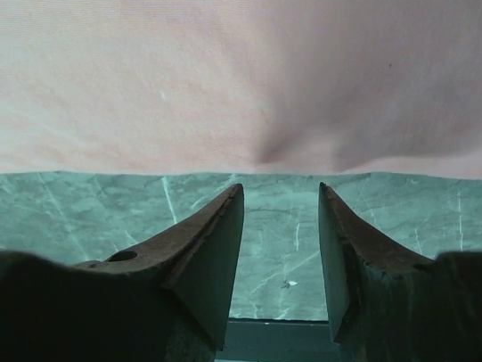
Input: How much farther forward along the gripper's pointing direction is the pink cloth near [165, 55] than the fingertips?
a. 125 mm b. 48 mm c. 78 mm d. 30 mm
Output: d. 30 mm
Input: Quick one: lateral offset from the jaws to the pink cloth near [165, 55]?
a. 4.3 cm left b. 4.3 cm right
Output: a. 4.3 cm left
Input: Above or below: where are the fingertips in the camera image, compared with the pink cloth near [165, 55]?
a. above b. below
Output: b. below
